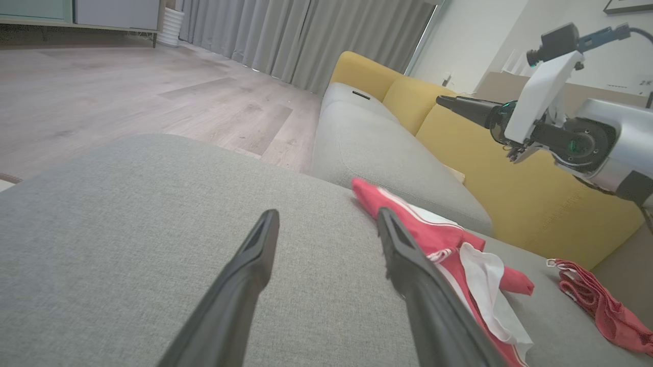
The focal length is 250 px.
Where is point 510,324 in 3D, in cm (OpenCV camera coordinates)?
(20.4, 14.4, 26.7)

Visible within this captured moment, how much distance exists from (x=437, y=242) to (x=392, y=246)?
259 millimetres

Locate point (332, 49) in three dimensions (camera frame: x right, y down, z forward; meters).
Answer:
(0.090, -1.965, 3.319)

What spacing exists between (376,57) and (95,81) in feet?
10.200

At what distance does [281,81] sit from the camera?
10.921ft

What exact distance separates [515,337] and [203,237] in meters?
0.337

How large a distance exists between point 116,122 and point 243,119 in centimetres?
71.0

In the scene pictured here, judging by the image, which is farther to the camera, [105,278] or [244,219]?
[244,219]

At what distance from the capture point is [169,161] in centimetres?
34.8

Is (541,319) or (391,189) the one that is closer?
(541,319)

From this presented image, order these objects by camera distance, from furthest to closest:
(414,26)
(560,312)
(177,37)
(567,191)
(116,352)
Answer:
(414,26) → (177,37) → (567,191) → (560,312) → (116,352)

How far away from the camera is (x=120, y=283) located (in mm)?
186

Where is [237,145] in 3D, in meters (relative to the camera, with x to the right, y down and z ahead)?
(-0.461, -0.259, 1.291)

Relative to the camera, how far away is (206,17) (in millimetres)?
3134

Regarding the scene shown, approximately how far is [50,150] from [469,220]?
53.22 inches

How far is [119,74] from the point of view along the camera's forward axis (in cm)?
147.5

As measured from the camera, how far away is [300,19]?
10.299ft

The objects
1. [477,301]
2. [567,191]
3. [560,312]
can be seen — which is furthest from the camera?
[567,191]

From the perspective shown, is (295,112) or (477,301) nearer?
(477,301)

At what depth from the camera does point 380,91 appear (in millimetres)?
2707

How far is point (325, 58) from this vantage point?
132.84 inches

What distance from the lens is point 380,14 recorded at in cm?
311.7

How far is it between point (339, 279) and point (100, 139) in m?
1.109
